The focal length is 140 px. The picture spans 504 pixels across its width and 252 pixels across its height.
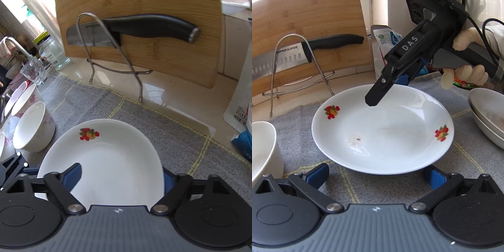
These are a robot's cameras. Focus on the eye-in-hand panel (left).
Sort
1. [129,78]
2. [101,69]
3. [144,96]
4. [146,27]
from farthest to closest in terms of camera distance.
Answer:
[101,69] > [129,78] > [144,96] > [146,27]

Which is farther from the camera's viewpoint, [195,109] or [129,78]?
[129,78]

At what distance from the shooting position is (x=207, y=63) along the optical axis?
113 mm

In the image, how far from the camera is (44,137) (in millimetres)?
229

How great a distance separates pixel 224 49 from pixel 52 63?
493mm

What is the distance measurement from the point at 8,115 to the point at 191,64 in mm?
684

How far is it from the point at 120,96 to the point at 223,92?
0.17 meters

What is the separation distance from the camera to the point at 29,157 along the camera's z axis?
0.806ft

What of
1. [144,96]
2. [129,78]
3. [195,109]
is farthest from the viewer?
[129,78]

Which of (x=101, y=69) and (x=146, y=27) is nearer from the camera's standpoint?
(x=146, y=27)

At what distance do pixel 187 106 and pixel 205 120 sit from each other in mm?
32

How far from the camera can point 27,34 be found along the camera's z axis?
2.120ft

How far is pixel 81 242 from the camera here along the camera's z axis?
0.115 ft

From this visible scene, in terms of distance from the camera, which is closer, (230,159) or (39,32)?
(230,159)

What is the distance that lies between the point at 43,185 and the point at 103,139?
11.1 cm

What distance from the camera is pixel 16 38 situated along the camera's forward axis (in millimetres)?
679

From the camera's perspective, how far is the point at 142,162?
13.3cm

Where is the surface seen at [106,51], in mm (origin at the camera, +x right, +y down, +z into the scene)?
(-30, -118, 205)

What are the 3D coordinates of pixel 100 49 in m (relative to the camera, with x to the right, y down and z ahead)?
(-0.040, -0.125, 0.212)

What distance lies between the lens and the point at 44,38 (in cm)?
35.4

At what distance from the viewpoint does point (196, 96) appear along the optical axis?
0.625 ft

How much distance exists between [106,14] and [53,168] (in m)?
0.23

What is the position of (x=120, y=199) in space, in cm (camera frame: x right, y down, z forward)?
(-0.5, 7.9, 14.1)
